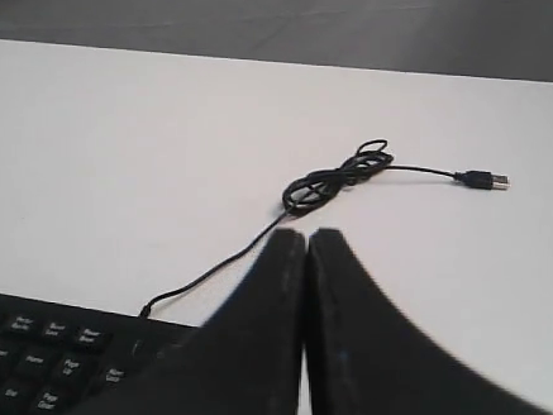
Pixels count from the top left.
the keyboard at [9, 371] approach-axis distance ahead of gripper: 0.121m
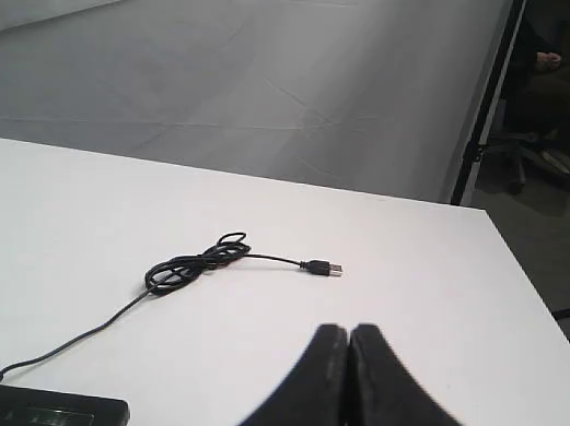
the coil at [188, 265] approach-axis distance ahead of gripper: 0.286m
